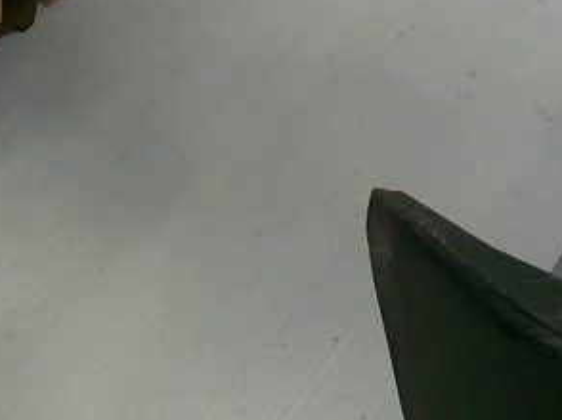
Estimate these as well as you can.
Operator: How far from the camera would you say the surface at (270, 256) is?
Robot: 15.5 in
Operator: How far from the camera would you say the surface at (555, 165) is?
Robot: 19.2 in
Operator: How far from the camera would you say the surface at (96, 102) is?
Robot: 15.2 in
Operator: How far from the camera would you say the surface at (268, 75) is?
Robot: 17.0 in
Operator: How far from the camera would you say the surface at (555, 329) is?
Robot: 3.3 in
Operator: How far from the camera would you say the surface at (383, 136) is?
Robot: 17.6 in
